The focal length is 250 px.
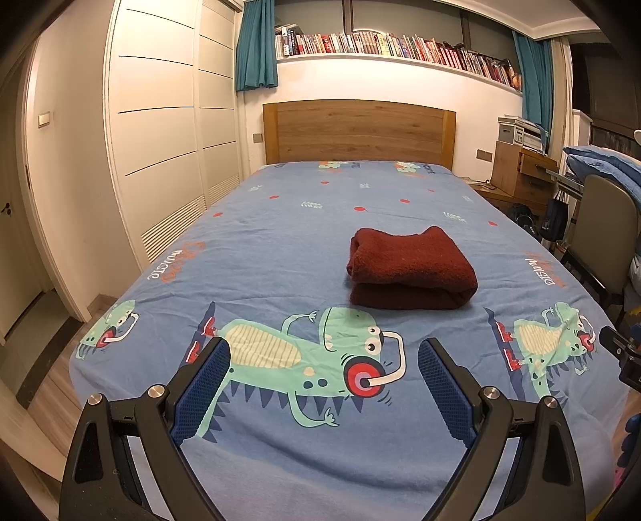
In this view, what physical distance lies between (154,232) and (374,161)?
161.6 cm

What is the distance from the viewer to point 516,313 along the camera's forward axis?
397mm

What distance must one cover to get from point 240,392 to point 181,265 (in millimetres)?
442

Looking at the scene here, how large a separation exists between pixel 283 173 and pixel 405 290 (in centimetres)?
128.8

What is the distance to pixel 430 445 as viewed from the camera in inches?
9.22

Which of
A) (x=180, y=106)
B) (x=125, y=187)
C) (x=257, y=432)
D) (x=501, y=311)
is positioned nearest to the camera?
(x=257, y=432)

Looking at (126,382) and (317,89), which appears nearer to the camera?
(126,382)

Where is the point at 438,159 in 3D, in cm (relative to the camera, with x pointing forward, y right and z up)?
(175.3, 97.8, 93.6)

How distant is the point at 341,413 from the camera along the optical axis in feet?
0.940

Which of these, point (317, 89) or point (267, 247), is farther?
point (317, 89)

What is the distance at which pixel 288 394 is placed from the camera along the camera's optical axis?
1.030ft

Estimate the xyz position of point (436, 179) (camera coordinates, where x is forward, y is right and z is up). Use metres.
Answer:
(1.390, 0.738, 0.587)

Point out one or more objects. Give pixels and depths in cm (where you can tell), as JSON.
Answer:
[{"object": "wooden headboard", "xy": [359, 130], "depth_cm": 173.4}, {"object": "printed green dinosaur", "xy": [321, 353], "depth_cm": 37.3}, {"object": "long wall shelf", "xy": [397, 59]}, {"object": "blue dinosaur-print bedsheet", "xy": [281, 249], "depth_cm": 64.9}]

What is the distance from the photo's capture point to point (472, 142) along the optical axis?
5.379ft

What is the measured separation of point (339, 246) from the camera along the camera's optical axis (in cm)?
65.2

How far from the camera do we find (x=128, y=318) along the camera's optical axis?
43.2cm

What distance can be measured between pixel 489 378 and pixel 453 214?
752mm

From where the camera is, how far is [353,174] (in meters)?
1.400
